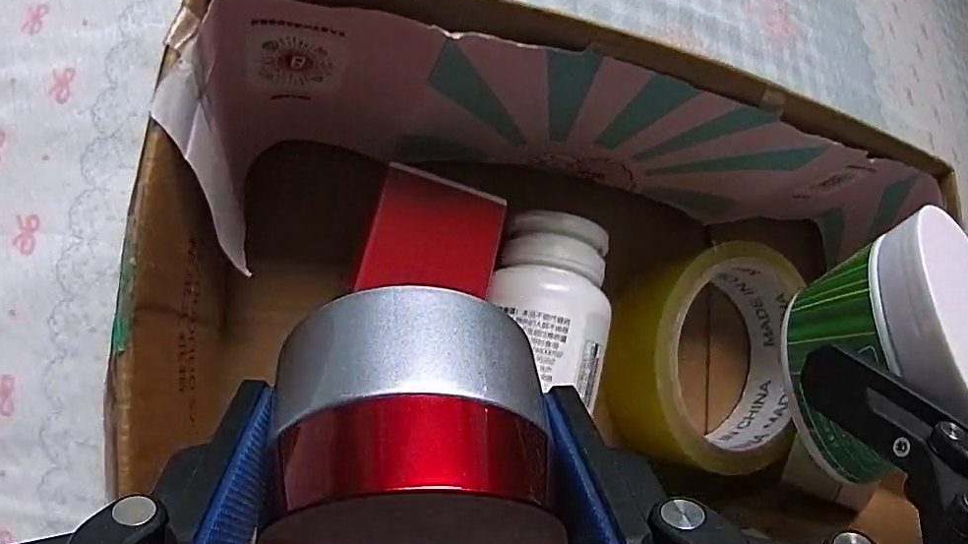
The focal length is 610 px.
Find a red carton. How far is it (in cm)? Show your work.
Pixel: (426, 231)
Opposite edges: (370, 225), (494, 263)
Size in pixels = √((494 - 370)² + (263 - 225)²) = 130 px
Physical size ≈ 4.0 cm
Distance from the camera = focal length · physical size / size in pixels = 610 · 4.0 / 130 = 18.8 cm
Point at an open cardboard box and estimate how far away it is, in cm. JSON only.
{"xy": [170, 331], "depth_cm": 13.4}
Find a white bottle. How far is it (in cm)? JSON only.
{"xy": [554, 301], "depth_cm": 19.1}
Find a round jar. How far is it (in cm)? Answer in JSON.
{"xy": [410, 429], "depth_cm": 8.7}
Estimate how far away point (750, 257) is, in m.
0.218
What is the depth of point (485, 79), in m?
0.168
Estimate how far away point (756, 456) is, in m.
0.199
